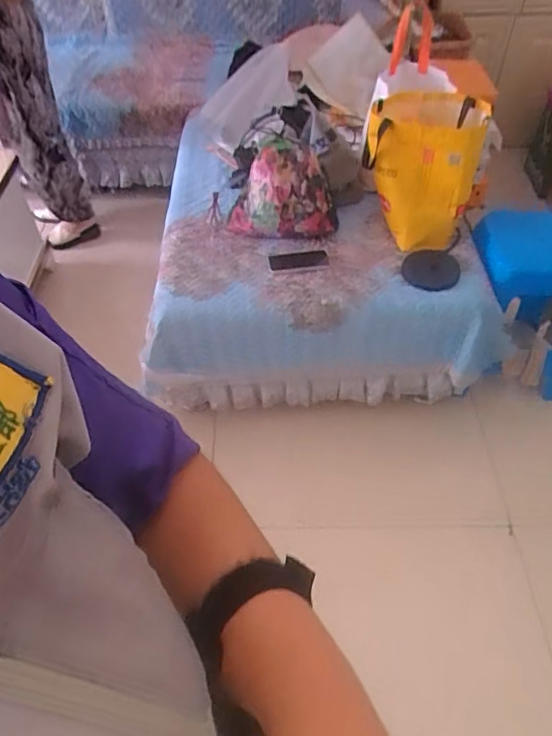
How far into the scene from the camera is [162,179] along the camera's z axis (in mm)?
2420

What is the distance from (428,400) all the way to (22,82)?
5.504 feet

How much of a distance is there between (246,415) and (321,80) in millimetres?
1540

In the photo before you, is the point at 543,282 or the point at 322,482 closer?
the point at 543,282

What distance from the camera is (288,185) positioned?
57.45 inches

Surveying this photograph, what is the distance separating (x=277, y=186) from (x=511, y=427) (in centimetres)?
94.6

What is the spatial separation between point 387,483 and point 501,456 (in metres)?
0.316

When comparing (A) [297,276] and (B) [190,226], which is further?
(B) [190,226]

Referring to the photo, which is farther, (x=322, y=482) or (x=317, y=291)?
(x=322, y=482)

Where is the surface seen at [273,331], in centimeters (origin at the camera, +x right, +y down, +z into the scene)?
(-0.7, -9.2, 137.6)

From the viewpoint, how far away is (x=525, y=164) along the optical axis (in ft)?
7.612

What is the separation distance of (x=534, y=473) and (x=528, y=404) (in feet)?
0.767

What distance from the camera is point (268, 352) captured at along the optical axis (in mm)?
1425

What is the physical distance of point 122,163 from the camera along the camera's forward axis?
2442mm

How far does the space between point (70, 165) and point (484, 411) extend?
1.799 m

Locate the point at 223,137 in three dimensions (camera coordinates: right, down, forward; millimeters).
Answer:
(-182, -794, 1882)

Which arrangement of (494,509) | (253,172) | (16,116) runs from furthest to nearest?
(16,116), (253,172), (494,509)

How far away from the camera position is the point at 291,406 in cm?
163.2

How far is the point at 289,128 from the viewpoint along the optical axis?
172.2cm

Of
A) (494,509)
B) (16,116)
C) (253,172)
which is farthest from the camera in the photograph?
(16,116)

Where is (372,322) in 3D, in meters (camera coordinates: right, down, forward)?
(0.249, -0.117, 1.411)

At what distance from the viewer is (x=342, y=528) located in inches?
60.29

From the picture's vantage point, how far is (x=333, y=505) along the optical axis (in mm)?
1546
